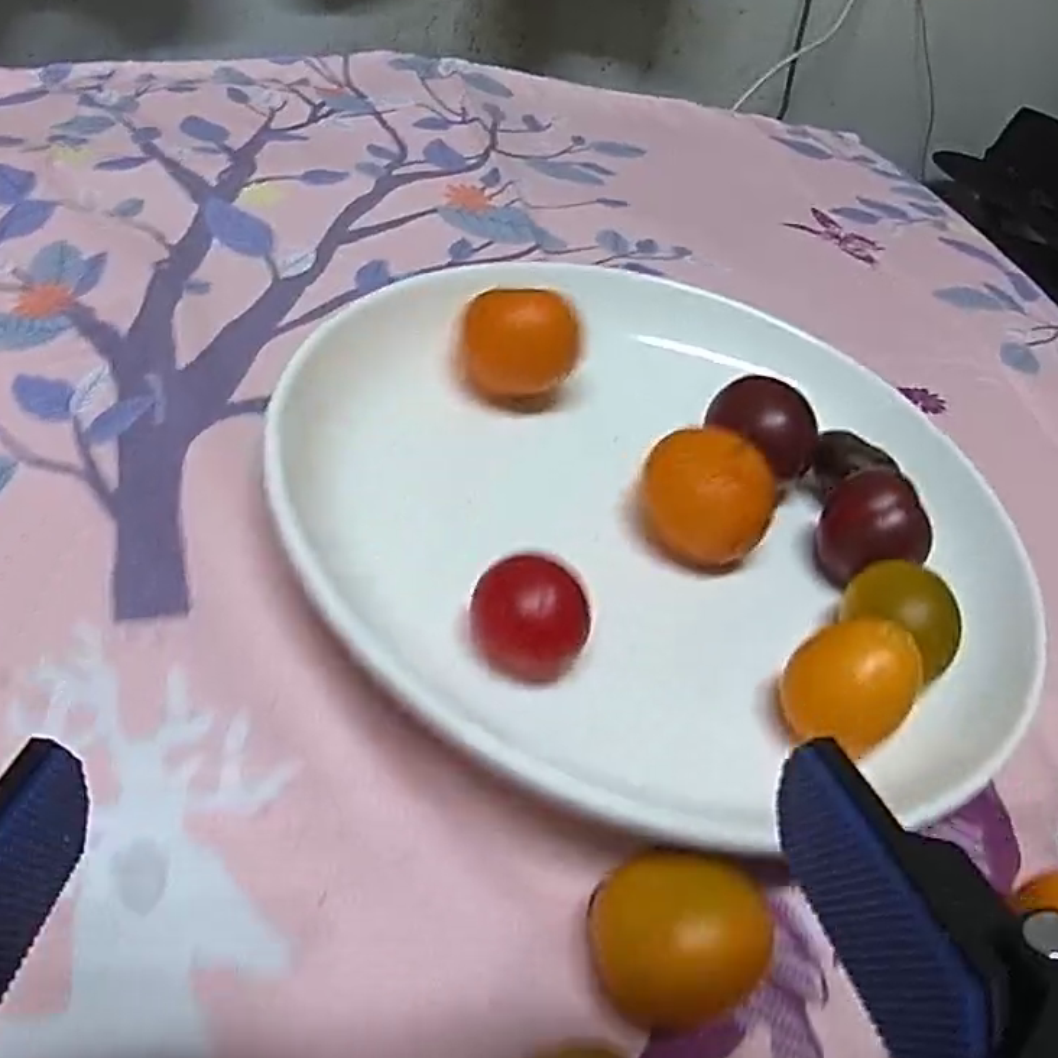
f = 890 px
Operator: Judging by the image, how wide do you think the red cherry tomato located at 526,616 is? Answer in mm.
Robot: 31 mm
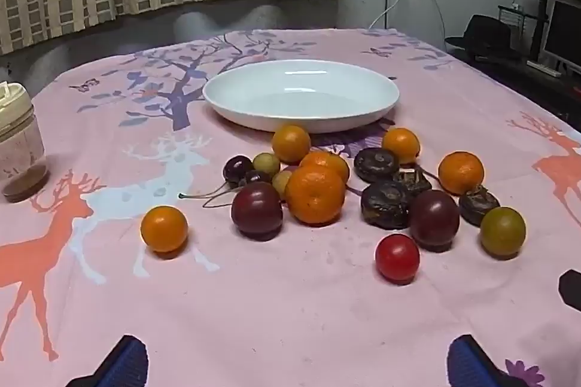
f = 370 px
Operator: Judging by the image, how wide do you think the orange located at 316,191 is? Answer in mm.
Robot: 44 mm
